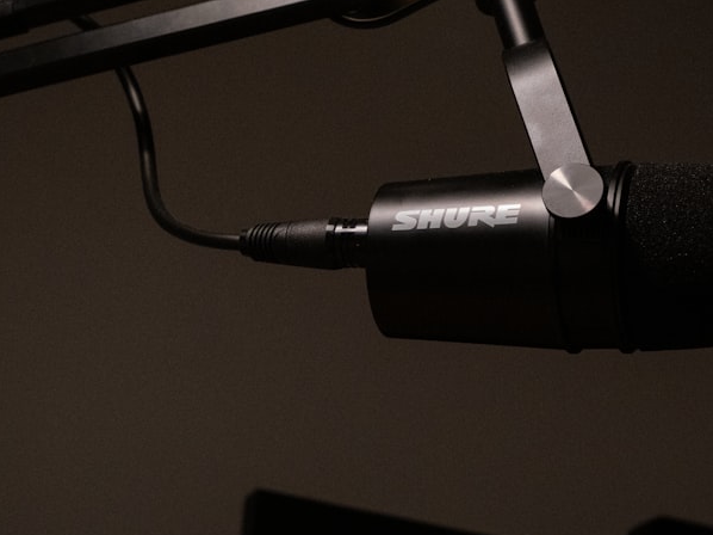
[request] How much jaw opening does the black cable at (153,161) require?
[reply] 0.006 m
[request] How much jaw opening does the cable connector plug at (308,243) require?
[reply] 0.015 m
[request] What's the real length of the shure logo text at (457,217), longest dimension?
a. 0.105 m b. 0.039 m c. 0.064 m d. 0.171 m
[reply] b.
